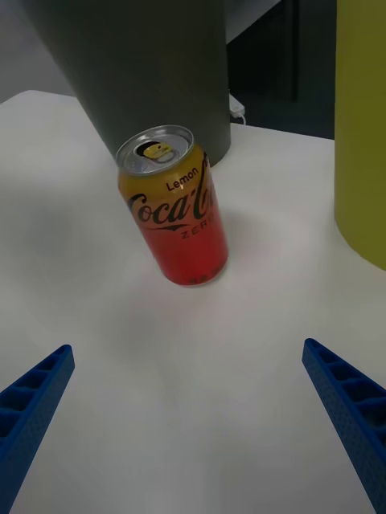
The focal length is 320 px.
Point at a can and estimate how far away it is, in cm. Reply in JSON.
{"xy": [173, 206], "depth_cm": 21.5}
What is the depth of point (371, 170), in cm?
20.2
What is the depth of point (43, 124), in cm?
65.5
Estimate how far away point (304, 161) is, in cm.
36.7
